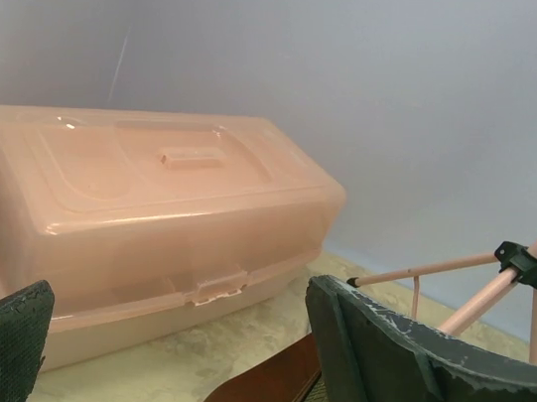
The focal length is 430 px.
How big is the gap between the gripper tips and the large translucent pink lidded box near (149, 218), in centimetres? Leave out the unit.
22.4
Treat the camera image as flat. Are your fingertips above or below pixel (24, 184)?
below
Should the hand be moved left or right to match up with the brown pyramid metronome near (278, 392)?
right
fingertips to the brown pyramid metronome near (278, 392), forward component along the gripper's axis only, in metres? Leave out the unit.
0.052
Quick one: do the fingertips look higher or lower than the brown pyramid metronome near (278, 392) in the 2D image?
higher
